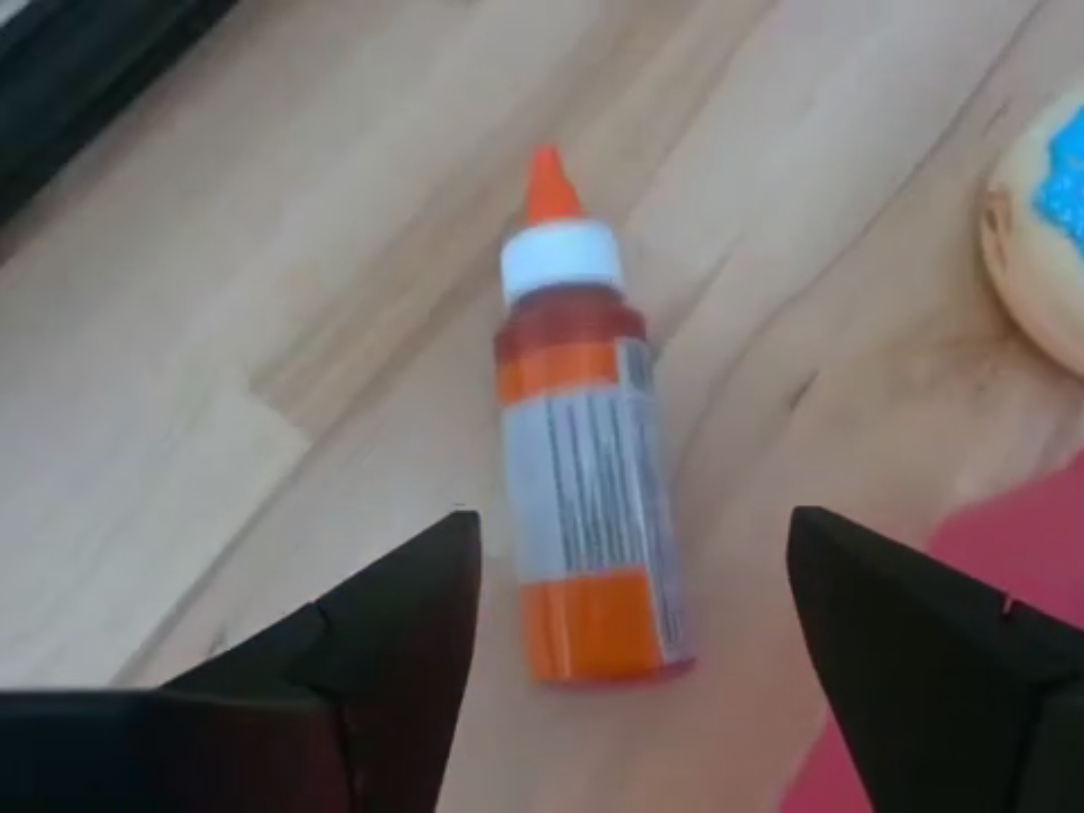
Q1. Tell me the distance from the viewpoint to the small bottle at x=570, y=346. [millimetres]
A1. 147 mm.

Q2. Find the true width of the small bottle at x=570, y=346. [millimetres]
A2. 30 mm.

